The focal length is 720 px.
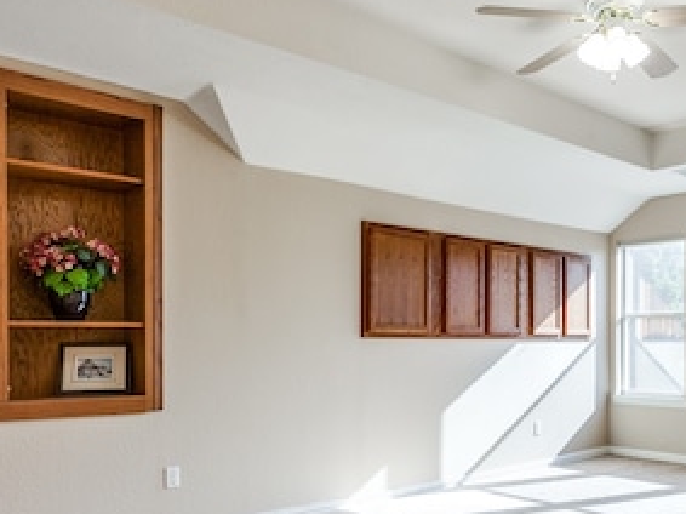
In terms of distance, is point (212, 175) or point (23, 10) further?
point (212, 175)

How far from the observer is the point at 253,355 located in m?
4.75

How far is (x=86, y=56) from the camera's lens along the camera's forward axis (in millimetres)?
4053

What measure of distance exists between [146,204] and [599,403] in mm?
4695

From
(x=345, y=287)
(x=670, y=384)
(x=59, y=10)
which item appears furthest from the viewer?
(x=670, y=384)

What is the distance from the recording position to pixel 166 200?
4534mm

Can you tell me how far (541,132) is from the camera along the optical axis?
473 centimetres

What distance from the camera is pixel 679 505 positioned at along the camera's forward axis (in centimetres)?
451

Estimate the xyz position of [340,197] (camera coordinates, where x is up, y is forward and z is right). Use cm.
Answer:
(40, 524, 2)

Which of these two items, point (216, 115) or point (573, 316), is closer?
point (216, 115)

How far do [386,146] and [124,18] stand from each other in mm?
2037

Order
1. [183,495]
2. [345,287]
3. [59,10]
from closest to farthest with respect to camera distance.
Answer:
[59,10] → [183,495] → [345,287]

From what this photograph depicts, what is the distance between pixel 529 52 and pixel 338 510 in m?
3.19

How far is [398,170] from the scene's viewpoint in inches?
211

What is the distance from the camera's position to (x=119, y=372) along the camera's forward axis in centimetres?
447

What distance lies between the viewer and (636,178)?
229 inches

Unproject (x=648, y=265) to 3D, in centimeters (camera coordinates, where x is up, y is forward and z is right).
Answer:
(-7, 675, 303)

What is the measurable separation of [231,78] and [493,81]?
1.52 metres

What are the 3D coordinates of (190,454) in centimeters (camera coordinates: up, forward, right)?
(-120, 446, -89)

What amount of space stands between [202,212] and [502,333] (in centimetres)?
278

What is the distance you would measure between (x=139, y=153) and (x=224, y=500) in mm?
2117

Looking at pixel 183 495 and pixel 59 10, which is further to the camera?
pixel 183 495

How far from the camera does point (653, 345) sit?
662 centimetres
